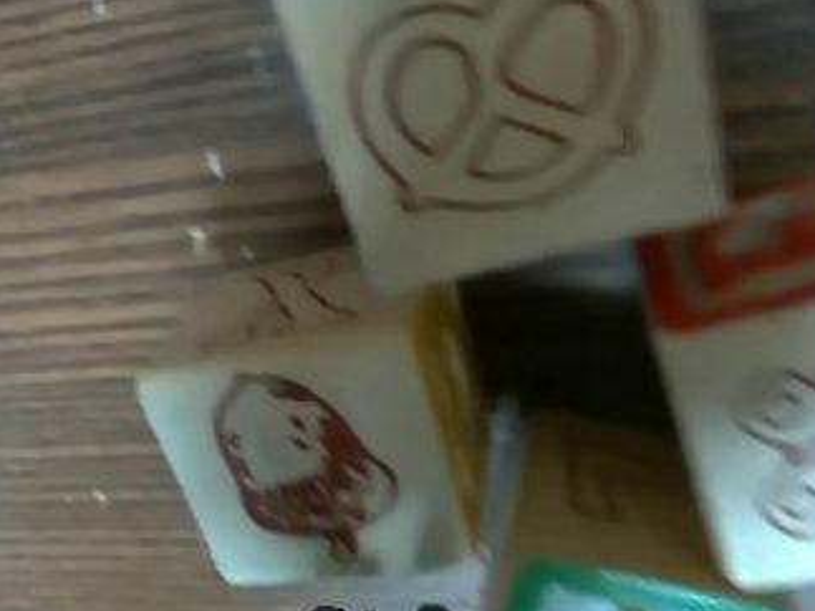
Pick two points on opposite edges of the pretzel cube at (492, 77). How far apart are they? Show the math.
Real span ≈ 3.0 cm
Edge pixels: (316, 121), (703, 26)
Span in pixels = sqrt((703 - 316)^2 + (121 - 26)^2) = 398 px
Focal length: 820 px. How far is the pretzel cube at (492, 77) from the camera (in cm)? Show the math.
Distance from the camera = focal length * real span / span in pixels = 820 * 3.0 / 398 = 6.2 cm
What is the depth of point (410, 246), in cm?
7.1
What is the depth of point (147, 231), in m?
0.109
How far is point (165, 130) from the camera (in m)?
0.102
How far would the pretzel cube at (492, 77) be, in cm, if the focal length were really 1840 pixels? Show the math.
Distance from the camera = focal length * real span / span in pixels = 1840 * 3.0 / 398 = 13.9 cm
